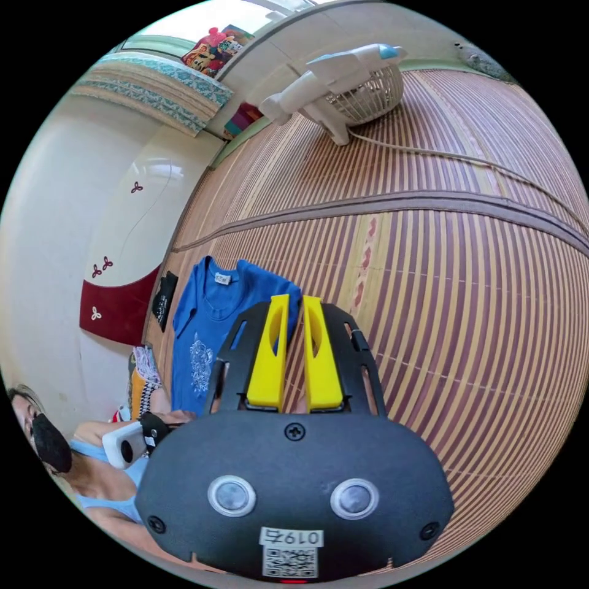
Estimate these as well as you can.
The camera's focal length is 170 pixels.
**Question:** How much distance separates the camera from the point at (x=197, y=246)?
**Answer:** 835mm.

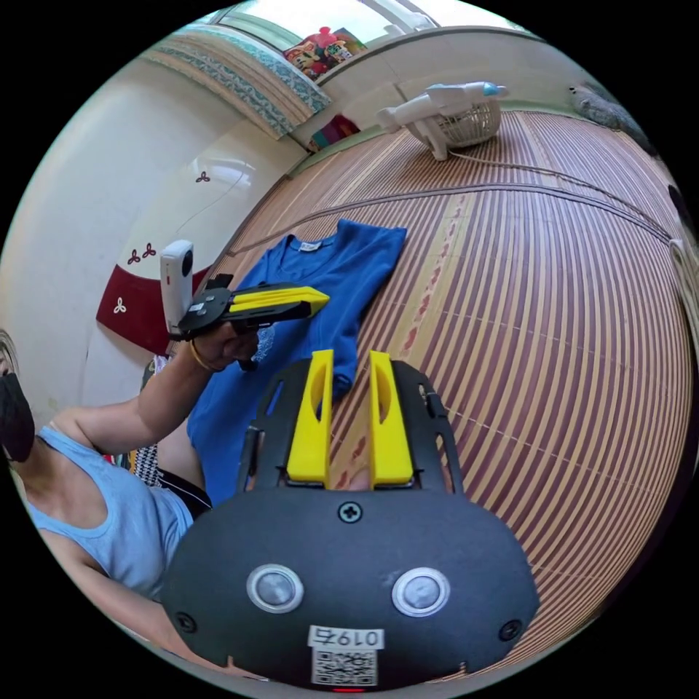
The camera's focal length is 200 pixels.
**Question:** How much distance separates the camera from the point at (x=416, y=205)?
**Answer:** 359mm.

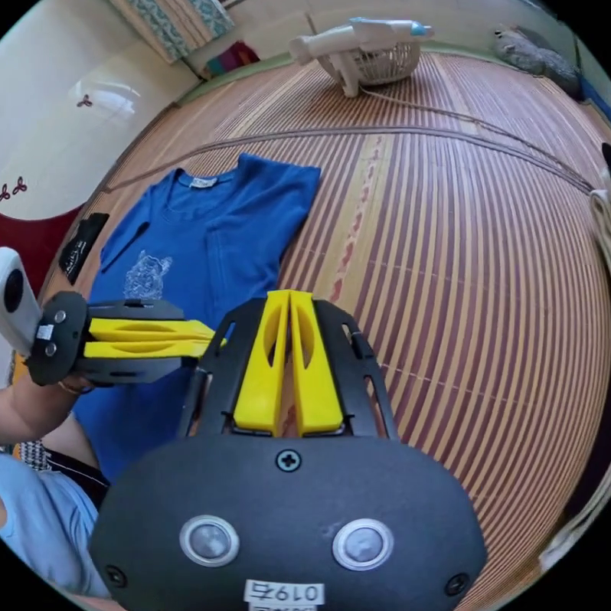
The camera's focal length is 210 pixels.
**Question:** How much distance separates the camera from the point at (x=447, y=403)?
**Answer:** 178mm.

